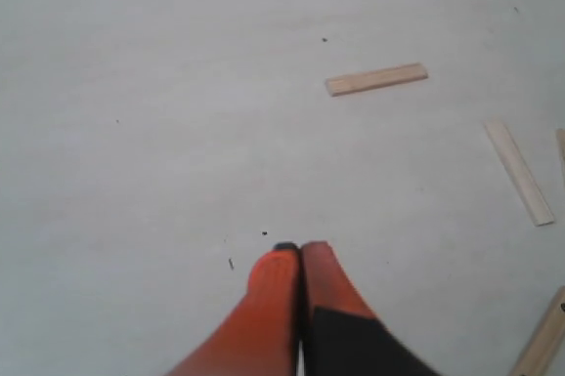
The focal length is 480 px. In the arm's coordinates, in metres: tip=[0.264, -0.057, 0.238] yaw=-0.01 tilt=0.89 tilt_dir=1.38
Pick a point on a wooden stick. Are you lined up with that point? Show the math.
Wooden stick: pixel (369, 80)
Spot straight below the gripper: (218, 371)
Offset right in the image ≈ 0.127 m
Offset up in the image ≈ 0.268 m
Image right, in the arm's axes = (cos(yaw), sin(yaw)) = (cos(-0.01), sin(-0.01)) = (1.000, -0.010)
Image up, in the arm's axes = (-sin(yaw), cos(yaw)) = (0.010, 1.000)
Move = offset right × image right + offset up × image up = 0.127 × (1.000, -0.010) + 0.268 × (0.010, 1.000) = (0.130, 0.267) m
New position = tip + move = (0.264, -0.057) + (0.130, 0.267) = (0.394, 0.210) m
Distance to move = √(0.130² + 0.267²) = 0.297 m
Lined up (within 0.02 m)? 0.297 ≥ 0.02, so no
